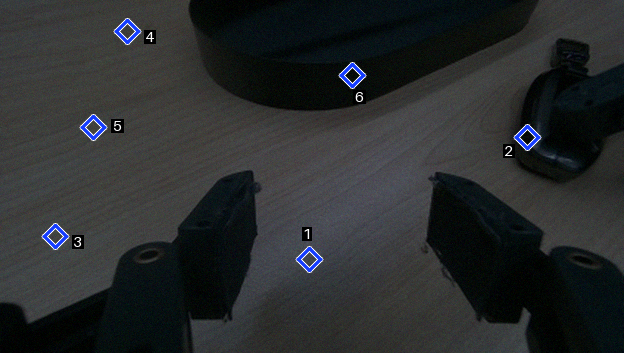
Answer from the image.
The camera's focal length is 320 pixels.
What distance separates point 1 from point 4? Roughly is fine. approx. 23 centimetres
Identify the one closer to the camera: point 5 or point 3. point 3
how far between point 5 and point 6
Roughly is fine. approx. 14 centimetres
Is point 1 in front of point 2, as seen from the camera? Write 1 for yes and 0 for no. 1
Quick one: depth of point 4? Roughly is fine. approx. 24 centimetres
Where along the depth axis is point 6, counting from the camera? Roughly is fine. approx. 17 centimetres
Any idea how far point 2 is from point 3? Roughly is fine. approx. 22 centimetres
